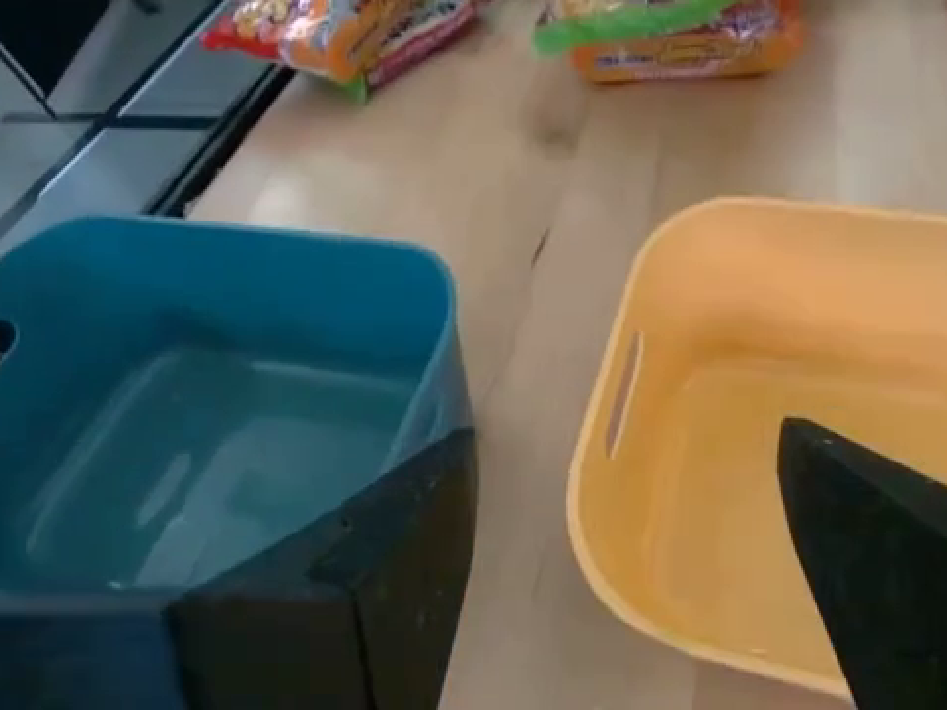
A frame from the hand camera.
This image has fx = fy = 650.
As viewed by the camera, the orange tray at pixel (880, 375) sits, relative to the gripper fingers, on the right.
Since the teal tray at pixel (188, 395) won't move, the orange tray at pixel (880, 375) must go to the left in the image to meet it.
